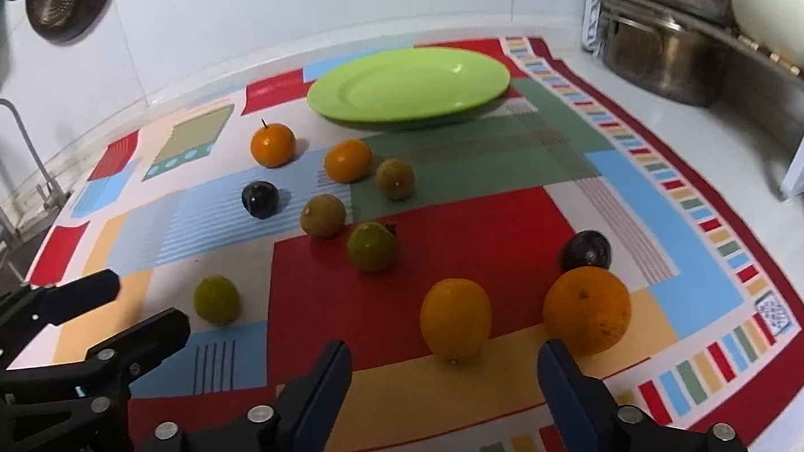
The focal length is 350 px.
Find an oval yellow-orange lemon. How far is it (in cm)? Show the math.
Position in the image: (455, 319)
Edge pixels: (455, 278), (455, 362)
Size in pixels = 362 − 278 = 84 px
Actual size ≈ 3.6 cm
Distance = focal length × actual size / size in pixels = 350 × 3.6 / 84 = 15.0 cm
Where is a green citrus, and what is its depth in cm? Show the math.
Position in the image: (372, 247)
Edge pixels: (371, 220), (374, 272)
Size in pixels = √((374 − 371)² + (272 − 220)²) = 52 px
Actual size ≈ 2.7 cm
Distance = focal length × actual size / size in pixels = 350 × 2.7 / 52 = 18.2 cm
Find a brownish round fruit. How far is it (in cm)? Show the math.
Position in the image: (394, 179)
Edge pixels: (394, 158), (394, 201)
Size in pixels = 201 − 158 = 43 px
Actual size ≈ 2.8 cm
Distance = focal length × actual size / size in pixels = 350 × 2.8 / 43 = 22.8 cm
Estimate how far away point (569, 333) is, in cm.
13.7
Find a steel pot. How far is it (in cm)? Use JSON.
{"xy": [661, 55], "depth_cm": 32.7}
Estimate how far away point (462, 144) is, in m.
0.276
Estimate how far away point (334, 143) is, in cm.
28.8
